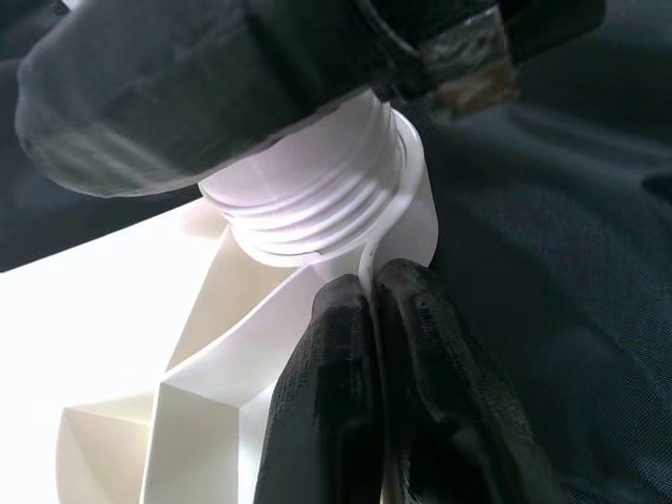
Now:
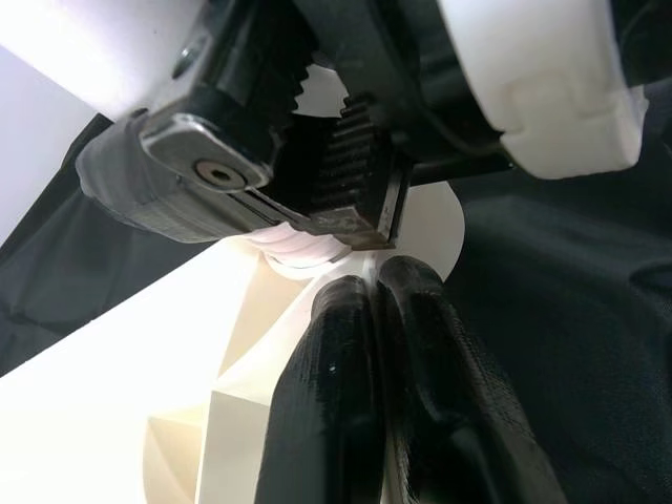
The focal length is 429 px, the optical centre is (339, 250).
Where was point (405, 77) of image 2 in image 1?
moved
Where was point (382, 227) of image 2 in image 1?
moved
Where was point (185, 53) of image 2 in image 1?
out of view
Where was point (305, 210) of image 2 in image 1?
moved
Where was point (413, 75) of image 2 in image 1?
moved
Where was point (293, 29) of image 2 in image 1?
out of view
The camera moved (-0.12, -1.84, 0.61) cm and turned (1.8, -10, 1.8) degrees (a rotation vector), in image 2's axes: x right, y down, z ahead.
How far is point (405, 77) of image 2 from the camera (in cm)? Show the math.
Same point in image 1: it moved, so can't triangulate
Depth ≈ 6.1 cm
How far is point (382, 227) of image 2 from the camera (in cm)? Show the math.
Same point in image 1: it moved, so can't triangulate
Depth ≈ 7.9 cm
